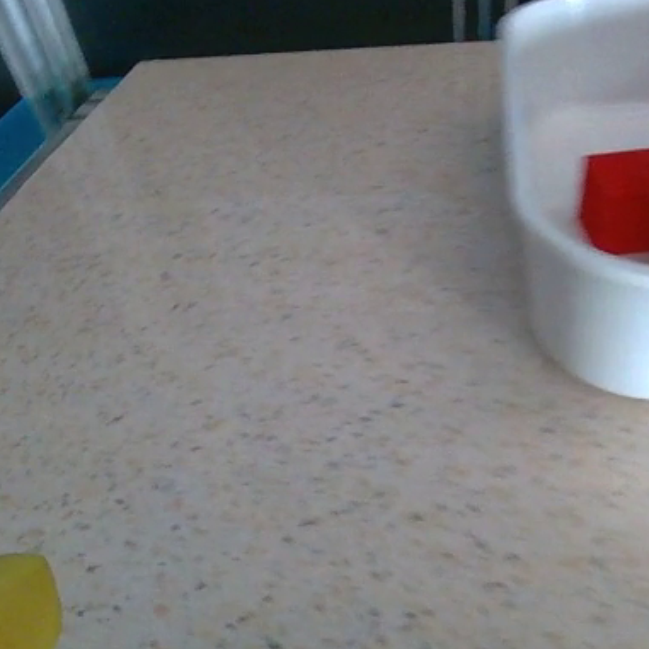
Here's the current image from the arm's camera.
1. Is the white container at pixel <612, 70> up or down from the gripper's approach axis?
Up.
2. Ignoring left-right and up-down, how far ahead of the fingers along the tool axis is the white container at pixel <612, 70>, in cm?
32.4 centimeters.
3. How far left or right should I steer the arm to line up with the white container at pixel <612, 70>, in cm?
Right by 12.4 centimeters.
